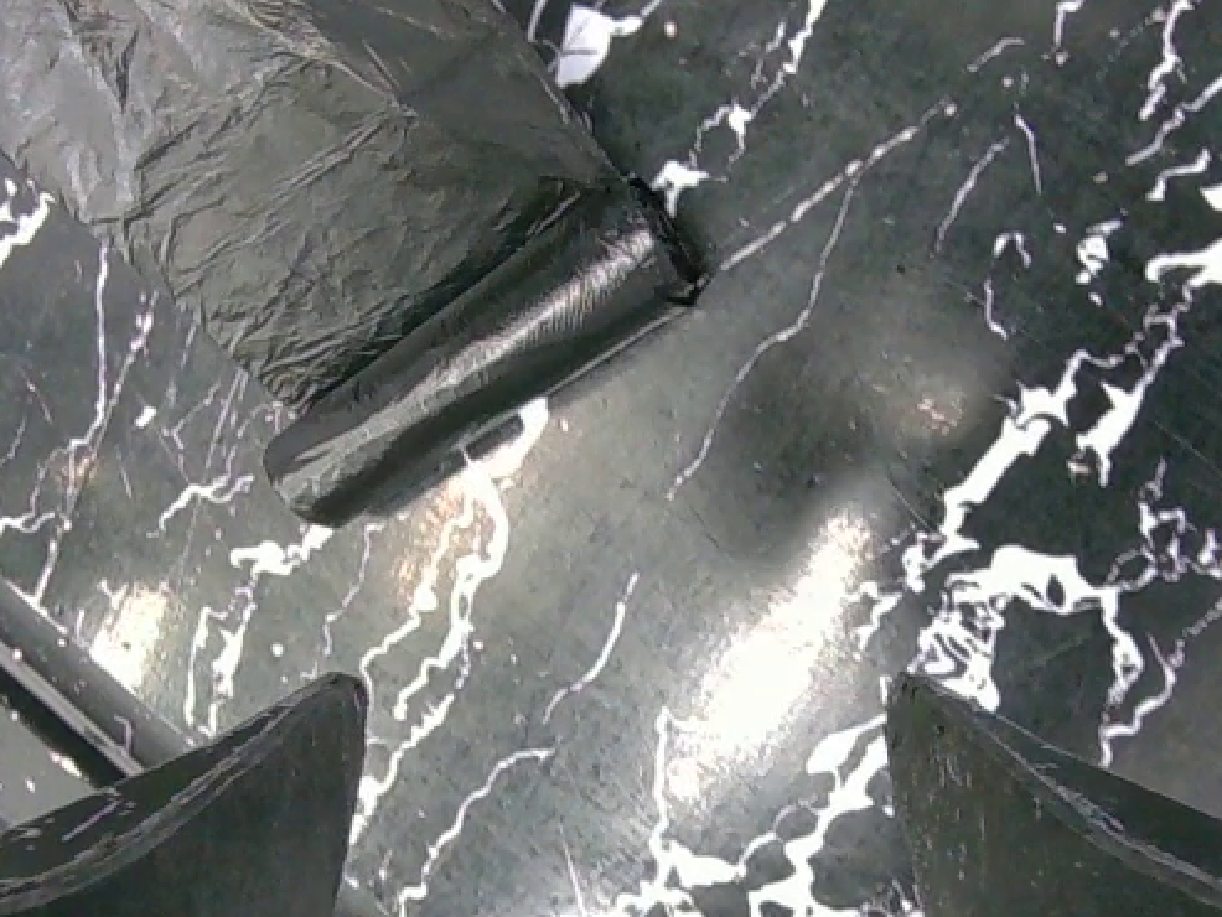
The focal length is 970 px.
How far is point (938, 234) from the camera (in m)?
0.225
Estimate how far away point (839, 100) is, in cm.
22.7
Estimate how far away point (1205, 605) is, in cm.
22.1
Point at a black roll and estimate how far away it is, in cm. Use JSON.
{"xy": [606, 271], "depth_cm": 23.8}
